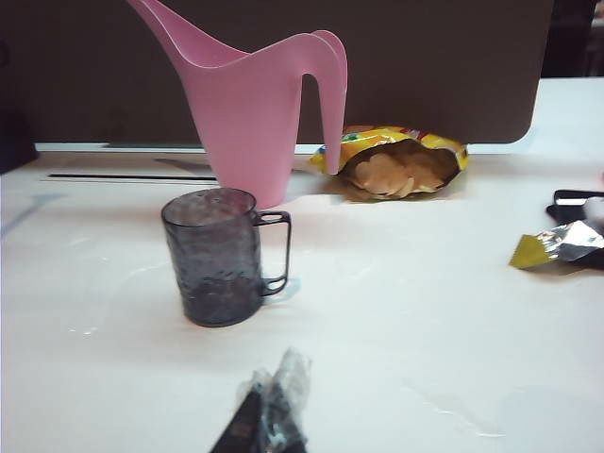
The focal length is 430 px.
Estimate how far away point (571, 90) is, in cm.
113.5
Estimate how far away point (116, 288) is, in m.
0.427
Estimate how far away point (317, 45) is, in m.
0.458
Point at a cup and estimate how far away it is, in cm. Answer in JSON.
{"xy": [210, 226], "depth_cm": 32.2}
